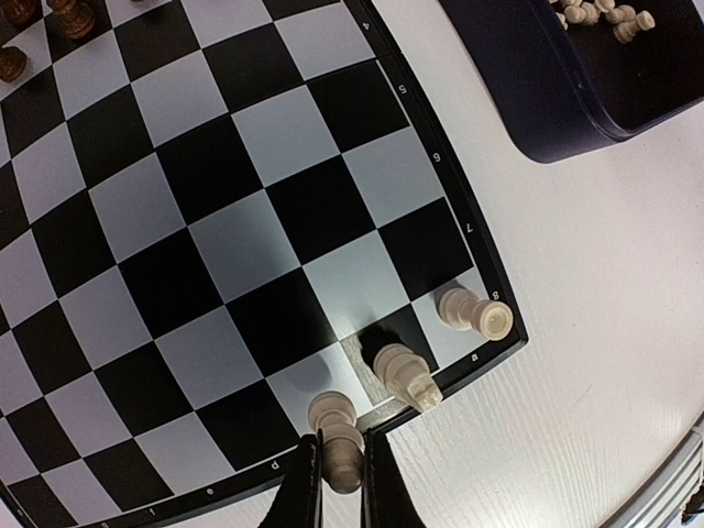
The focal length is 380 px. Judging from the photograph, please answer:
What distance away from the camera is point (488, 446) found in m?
0.170

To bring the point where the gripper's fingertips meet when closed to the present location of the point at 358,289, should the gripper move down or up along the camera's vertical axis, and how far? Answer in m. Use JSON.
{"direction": "up", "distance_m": 0.041}

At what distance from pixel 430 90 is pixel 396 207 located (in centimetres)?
6.4

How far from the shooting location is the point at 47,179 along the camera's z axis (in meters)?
0.116

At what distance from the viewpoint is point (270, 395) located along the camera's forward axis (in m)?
0.134

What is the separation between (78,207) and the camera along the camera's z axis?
4.69 inches

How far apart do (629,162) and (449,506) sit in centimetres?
23.5

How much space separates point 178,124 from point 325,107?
56 mm

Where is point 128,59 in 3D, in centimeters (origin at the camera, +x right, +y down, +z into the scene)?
(-8.7, -8.0, 12.1)

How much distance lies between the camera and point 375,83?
140 mm

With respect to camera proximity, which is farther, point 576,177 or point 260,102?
point 576,177

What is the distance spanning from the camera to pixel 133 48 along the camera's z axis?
121mm

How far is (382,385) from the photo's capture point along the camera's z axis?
0.142 meters

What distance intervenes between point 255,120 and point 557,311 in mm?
173

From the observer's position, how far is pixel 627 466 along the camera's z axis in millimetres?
196

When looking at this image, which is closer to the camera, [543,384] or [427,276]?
[427,276]

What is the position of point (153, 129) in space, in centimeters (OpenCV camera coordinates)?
(-7.2, -4.9, 12.4)

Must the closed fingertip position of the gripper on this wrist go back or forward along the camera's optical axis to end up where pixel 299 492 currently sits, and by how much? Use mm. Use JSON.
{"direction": "back", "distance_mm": 28}

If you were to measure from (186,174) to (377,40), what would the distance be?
96 mm

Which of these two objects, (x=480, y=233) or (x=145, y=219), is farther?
(x=480, y=233)

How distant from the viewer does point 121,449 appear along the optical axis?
12.3 centimetres

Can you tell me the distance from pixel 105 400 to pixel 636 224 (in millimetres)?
301

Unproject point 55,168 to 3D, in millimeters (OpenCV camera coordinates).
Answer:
(-115, -36, 116)

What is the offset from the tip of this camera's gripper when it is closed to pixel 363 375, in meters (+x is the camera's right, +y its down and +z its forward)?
(0.009, -0.007, 0.048)

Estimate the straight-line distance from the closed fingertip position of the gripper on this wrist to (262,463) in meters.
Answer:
0.060
